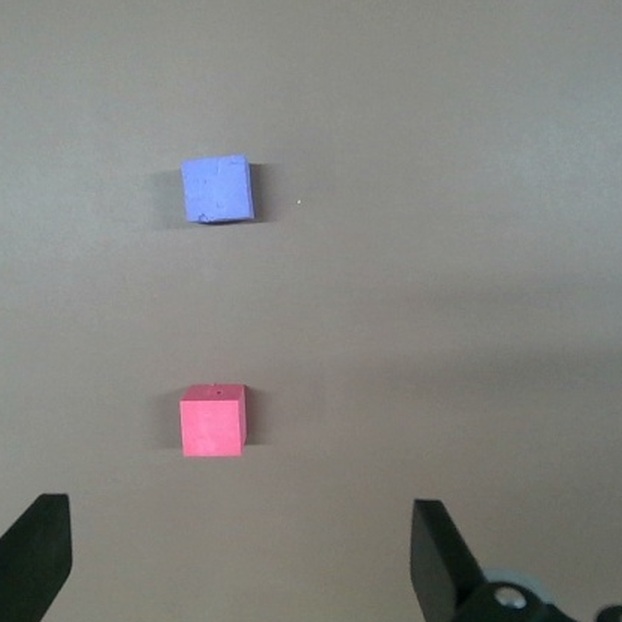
If the robot turns its camera a little to the left, does the purple-blue cube @ (216, 190) move toward the middle of the view? Yes.
If the photo is revealed on screen with an upward wipe, which of the red-pink cube @ (214, 420) or the purple-blue cube @ (216, 190) shows up first? The red-pink cube.
Which image direction, right or left, takes a centred tool away from the purple-blue cube @ (216, 190)? Right.
